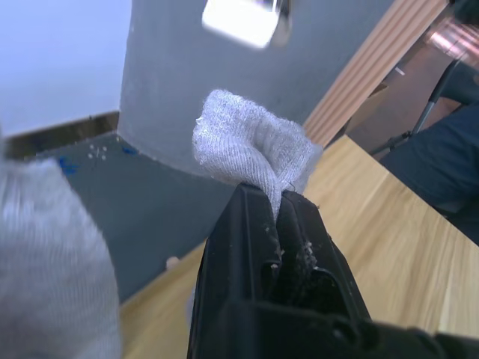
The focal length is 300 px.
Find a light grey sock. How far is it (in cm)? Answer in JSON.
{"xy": [245, 145], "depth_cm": 9.4}
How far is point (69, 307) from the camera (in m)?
0.089
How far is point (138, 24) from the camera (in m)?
0.794
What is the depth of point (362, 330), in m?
0.051
